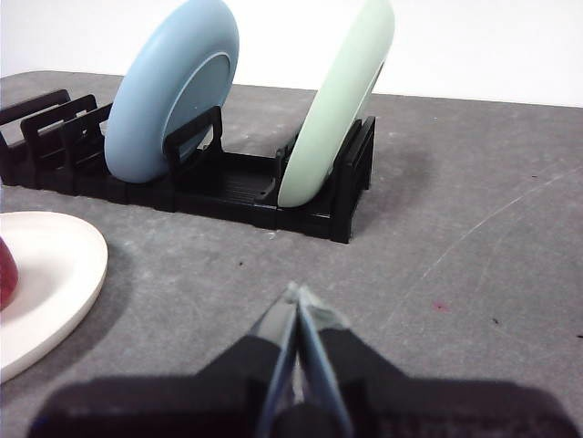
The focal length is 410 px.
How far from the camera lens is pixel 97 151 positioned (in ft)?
1.562

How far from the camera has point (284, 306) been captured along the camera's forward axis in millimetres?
113

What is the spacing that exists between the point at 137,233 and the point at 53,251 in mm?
69

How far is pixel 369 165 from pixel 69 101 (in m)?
0.353

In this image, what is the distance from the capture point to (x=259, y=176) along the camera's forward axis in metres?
0.474

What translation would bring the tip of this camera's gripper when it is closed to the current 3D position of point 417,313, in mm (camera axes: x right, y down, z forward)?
(85, 43, 161)

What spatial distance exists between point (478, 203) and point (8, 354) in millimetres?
414

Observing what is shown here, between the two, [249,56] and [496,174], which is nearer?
[496,174]

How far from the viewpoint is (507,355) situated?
0.864 ft

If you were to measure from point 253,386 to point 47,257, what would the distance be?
344 millimetres

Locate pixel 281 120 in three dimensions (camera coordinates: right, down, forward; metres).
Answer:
(-0.028, -0.152, 0.645)

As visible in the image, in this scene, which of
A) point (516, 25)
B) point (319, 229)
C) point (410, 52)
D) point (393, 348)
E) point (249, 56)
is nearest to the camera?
point (393, 348)

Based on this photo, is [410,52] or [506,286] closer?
[506,286]

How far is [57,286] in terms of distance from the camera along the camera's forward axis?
31.9cm

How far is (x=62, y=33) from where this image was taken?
0.897 metres

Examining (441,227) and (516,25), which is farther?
(516,25)

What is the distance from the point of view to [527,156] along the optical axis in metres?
0.513

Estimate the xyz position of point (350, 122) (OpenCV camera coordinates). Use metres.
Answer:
(0.039, -0.072, 0.309)

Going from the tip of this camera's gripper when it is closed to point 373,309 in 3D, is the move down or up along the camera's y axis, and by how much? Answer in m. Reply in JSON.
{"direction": "down", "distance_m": 0.041}

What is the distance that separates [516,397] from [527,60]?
0.750 m

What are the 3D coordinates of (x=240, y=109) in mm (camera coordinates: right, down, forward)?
(-100, -184, 695)

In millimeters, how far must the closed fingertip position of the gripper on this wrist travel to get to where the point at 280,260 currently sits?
216

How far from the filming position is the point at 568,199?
423 millimetres

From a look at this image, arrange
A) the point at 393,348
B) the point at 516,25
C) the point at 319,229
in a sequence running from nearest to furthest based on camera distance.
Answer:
1. the point at 393,348
2. the point at 319,229
3. the point at 516,25

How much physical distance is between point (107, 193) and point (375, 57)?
0.304 meters

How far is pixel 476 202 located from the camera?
42.2 cm

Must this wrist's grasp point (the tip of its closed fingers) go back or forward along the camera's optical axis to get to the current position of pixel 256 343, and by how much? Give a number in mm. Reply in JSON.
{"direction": "back", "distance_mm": 42}
